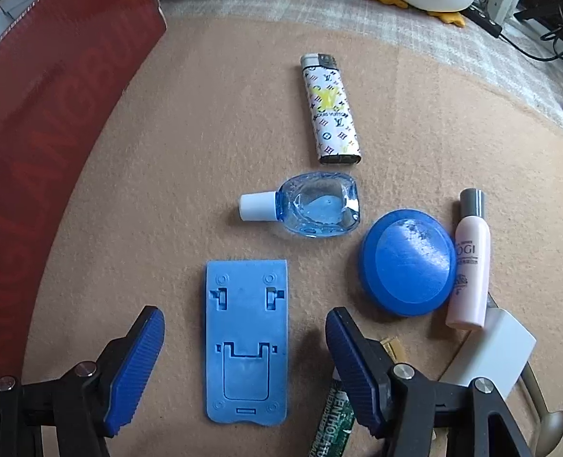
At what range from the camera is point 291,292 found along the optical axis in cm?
13.5

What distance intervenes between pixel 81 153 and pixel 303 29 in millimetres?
185

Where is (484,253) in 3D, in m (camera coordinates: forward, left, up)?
(0.120, -0.100, -0.012)

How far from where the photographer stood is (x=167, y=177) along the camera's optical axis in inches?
6.07

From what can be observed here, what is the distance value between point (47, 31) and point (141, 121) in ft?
0.29

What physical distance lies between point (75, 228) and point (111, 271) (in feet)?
0.13

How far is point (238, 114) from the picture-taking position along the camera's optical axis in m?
0.17

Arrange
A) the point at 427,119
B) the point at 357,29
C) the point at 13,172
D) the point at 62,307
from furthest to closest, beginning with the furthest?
the point at 357,29
the point at 427,119
the point at 62,307
the point at 13,172

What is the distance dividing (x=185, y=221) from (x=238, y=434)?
0.362 ft

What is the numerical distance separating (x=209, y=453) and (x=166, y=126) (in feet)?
0.61

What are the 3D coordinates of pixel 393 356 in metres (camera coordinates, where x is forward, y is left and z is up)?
(0.111, -0.049, -0.053)

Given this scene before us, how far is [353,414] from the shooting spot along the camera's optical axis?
0.10 m

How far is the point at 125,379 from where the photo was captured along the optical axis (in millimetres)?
67

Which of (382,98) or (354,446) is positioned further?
(382,98)

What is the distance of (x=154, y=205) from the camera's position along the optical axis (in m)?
0.15

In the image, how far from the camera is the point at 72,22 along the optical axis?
105 millimetres

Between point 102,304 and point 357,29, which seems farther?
point 357,29

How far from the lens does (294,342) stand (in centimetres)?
12.8

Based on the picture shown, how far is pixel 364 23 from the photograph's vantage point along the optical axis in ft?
0.65

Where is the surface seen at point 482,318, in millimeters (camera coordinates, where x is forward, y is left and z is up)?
(110, -95, -40)

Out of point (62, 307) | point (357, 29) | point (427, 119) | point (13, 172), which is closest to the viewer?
point (13, 172)

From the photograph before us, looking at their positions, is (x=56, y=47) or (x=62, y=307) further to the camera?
(x=62, y=307)

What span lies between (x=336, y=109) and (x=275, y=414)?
0.515ft
